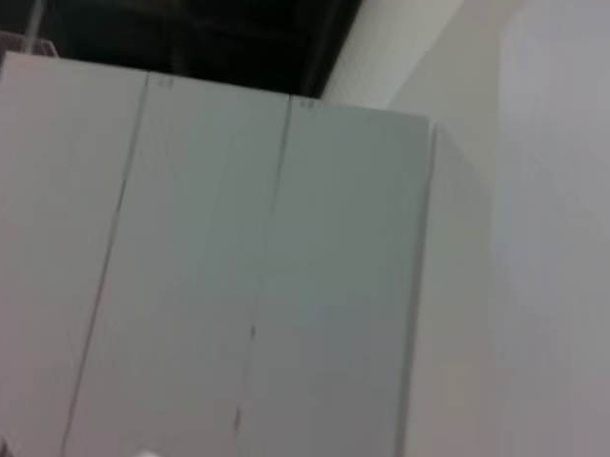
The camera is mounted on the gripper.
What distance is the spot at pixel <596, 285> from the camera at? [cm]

Roughly 64.6cm from the viewpoint.

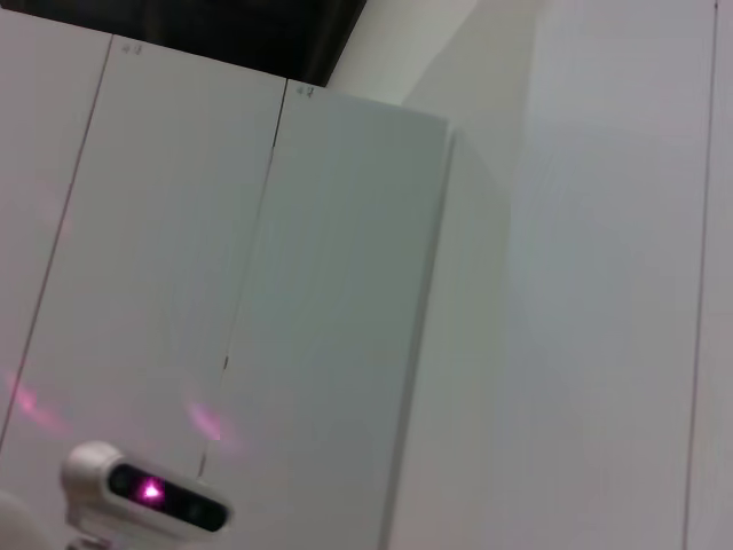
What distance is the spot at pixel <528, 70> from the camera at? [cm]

Roughly 96.8cm from the viewpoint.

